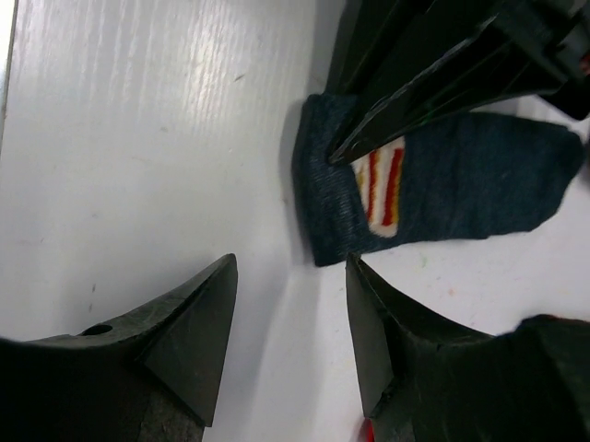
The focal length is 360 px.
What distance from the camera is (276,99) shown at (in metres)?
0.16

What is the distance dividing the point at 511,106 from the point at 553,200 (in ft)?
0.24

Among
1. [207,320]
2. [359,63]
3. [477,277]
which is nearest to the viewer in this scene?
[207,320]

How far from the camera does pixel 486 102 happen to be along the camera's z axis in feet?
0.54

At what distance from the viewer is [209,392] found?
108 mm

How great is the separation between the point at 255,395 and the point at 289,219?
92 millimetres

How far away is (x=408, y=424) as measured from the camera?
0.221 ft

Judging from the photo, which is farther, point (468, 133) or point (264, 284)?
point (468, 133)

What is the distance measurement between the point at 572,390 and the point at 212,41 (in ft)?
0.50

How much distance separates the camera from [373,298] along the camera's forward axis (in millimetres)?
97

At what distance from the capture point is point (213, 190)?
15.5 centimetres

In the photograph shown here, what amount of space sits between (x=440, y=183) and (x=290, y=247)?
92 millimetres

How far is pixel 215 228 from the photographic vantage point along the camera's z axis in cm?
15.8

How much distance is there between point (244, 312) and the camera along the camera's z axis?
17.3 centimetres

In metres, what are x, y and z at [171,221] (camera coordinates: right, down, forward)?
(-0.054, 0.001, 0.149)

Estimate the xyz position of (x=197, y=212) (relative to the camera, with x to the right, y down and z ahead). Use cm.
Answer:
(-4.4, -0.3, 15.4)

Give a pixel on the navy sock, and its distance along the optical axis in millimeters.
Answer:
(461, 189), 210 millimeters

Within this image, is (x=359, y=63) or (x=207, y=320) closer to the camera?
(x=207, y=320)
